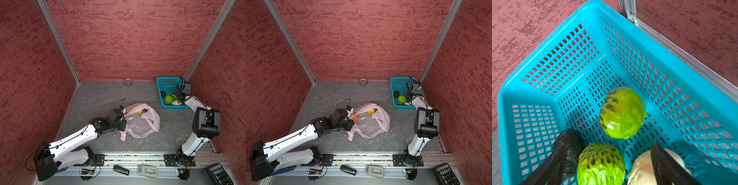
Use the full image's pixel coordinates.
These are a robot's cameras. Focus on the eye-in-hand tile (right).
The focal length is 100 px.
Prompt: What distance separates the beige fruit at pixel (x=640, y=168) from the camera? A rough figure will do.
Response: The beige fruit at pixel (x=640, y=168) lies at roughly 14 cm from the camera.

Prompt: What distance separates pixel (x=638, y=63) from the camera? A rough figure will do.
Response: Pixel (x=638, y=63) lies at roughly 17 cm from the camera.

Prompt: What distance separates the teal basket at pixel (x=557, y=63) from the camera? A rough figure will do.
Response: The teal basket at pixel (x=557, y=63) lies at roughly 22 cm from the camera.

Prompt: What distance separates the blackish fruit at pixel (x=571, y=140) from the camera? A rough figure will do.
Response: The blackish fruit at pixel (x=571, y=140) lies at roughly 18 cm from the camera.

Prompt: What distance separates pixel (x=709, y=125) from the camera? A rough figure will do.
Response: Pixel (x=709, y=125) lies at roughly 11 cm from the camera.

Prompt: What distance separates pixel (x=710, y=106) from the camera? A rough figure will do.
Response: Pixel (x=710, y=106) lies at roughly 10 cm from the camera.

